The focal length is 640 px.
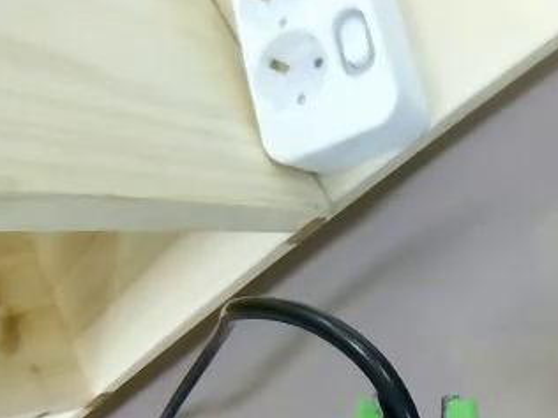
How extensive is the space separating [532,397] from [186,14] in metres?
0.27

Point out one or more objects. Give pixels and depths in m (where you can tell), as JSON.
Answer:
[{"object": "cable", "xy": [384, 387]}, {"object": "white power strip", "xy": [320, 2], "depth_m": 0.280}]

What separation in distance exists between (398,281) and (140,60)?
7.30 inches

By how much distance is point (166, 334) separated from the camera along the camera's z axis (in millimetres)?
349

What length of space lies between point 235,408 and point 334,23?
0.840 feet

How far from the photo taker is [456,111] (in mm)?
285

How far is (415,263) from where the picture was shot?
344 millimetres

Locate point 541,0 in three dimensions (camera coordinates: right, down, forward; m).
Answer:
(0.114, -0.096, 0.261)

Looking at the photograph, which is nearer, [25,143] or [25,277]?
[25,143]

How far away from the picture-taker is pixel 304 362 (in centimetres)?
38.0

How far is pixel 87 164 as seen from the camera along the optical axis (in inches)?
7.57

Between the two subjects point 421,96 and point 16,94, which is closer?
point 16,94

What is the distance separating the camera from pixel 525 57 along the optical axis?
10.44 inches

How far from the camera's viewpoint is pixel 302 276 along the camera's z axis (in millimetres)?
384

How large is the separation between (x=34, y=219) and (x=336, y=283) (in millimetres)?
224

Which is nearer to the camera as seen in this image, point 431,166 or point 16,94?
point 16,94

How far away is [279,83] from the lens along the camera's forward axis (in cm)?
29.5

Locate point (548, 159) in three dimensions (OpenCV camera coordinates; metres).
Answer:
(0.136, -0.027, 0.306)
